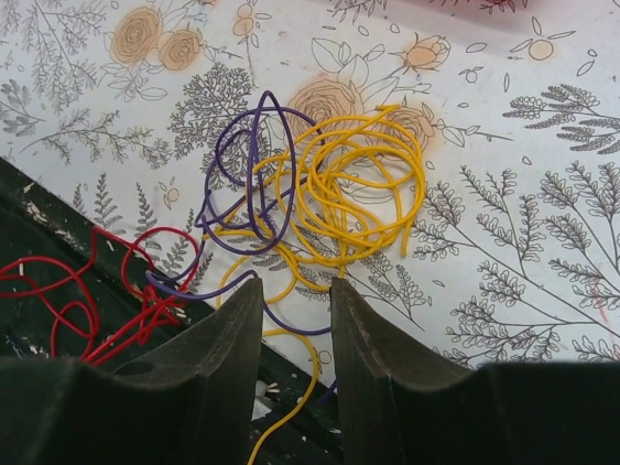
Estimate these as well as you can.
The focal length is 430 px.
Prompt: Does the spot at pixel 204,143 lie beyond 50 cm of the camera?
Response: No.

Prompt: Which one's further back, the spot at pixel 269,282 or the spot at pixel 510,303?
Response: The spot at pixel 269,282.

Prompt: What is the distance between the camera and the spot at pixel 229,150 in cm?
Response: About 22.7 cm.

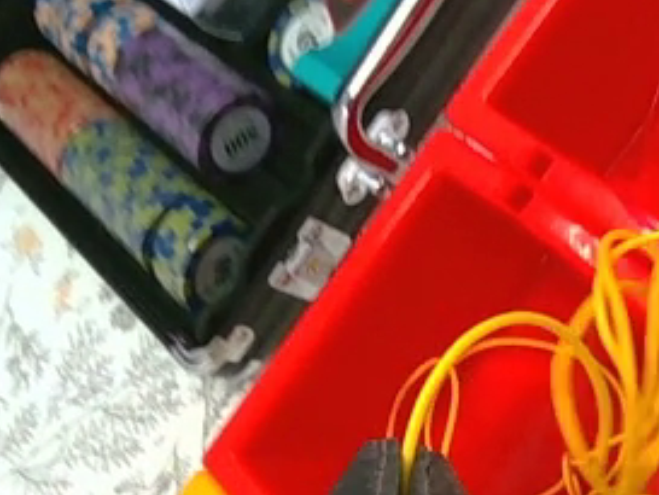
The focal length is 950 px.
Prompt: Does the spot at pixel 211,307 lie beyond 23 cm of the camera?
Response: Yes.

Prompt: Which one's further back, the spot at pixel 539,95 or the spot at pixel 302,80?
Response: The spot at pixel 302,80.

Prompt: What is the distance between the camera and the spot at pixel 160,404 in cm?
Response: About 40.2 cm.

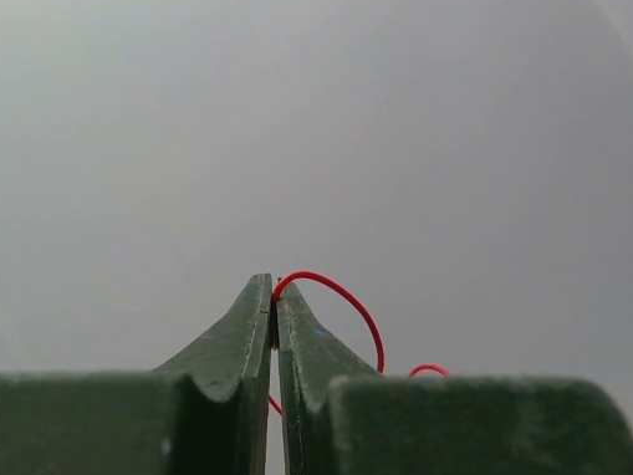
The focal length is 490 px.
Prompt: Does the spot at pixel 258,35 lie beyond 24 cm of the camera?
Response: Yes.

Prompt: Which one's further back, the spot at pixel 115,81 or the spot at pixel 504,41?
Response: The spot at pixel 504,41.

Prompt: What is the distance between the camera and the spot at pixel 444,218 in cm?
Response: About 58.7 cm.

